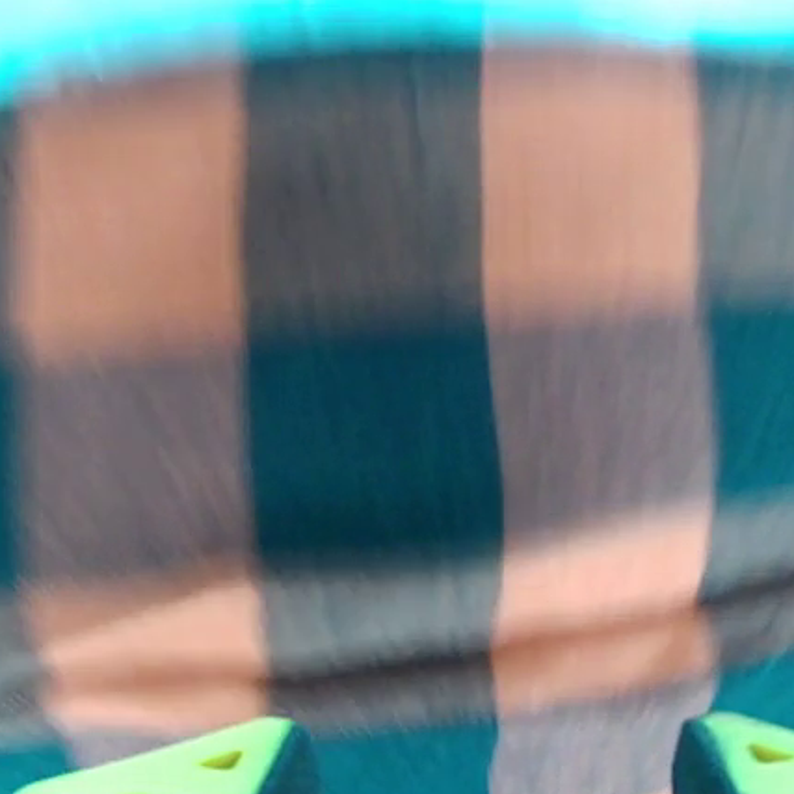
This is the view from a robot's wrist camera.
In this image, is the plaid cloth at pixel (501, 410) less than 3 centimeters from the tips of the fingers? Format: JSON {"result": false}
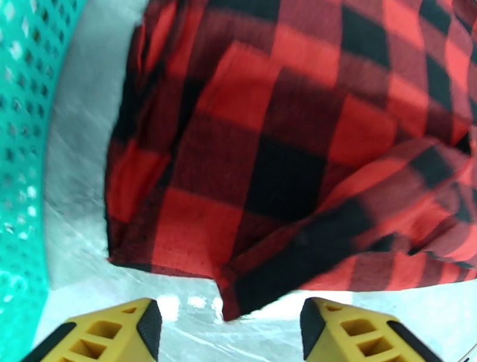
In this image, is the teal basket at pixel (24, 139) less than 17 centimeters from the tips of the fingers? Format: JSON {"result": true}
